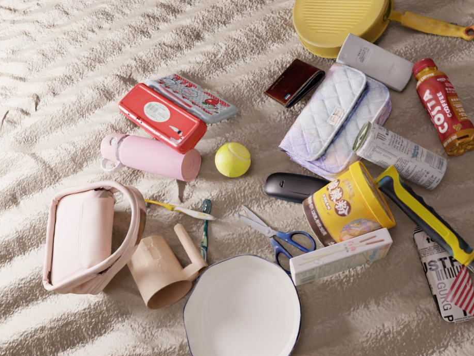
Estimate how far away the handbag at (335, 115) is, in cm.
83.3
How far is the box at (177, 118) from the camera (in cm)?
91.8
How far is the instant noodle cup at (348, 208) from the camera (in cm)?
76.3
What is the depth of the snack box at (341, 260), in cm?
73.5
